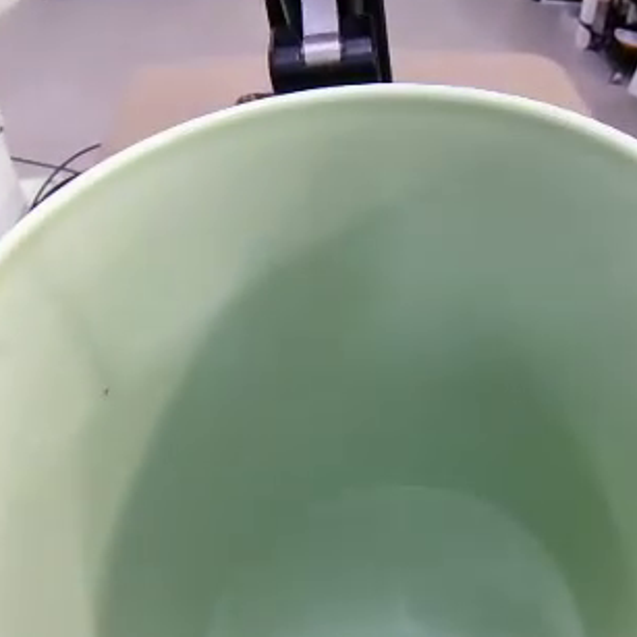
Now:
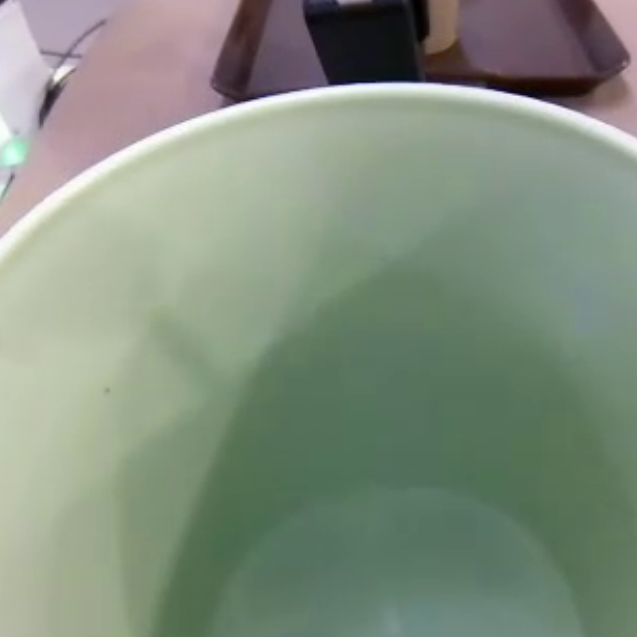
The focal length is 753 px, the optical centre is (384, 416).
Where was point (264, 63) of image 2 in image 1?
hidden
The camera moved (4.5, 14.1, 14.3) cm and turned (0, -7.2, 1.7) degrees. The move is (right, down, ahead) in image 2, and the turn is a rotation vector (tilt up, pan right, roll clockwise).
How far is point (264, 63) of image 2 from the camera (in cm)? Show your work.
Match in image 1: hidden, so can't triangulate
Depth ≈ 52.9 cm
